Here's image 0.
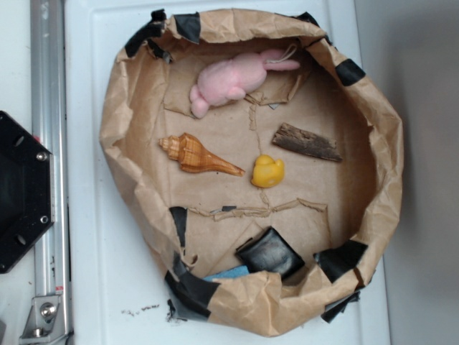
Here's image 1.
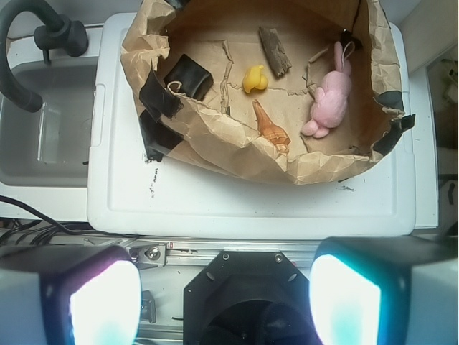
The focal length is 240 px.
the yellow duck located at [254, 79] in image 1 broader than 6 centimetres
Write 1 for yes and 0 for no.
0

